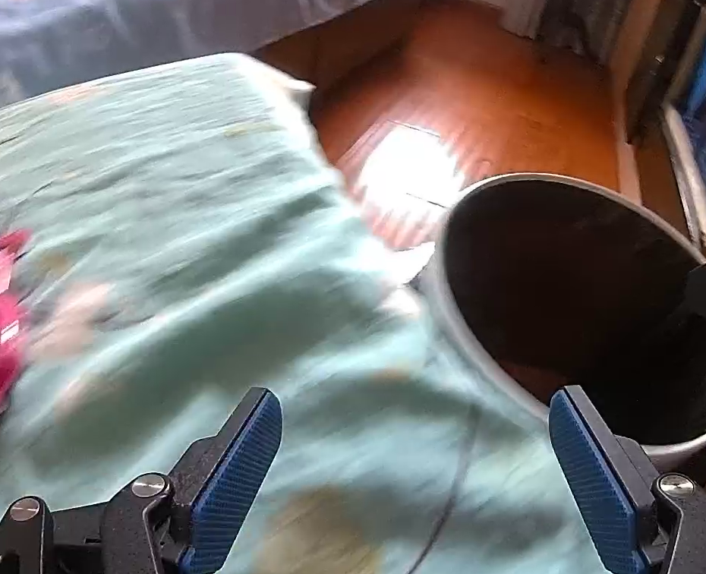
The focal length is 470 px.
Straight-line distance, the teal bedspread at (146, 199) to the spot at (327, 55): 1.03 m.
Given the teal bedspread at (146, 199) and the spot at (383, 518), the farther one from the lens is the teal bedspread at (146, 199).
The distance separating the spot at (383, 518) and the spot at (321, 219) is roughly 0.13 m.
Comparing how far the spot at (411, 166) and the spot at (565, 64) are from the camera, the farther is the spot at (565, 64).
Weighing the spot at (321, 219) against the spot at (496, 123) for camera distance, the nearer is the spot at (321, 219).
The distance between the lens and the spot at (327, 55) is 1.09 m.
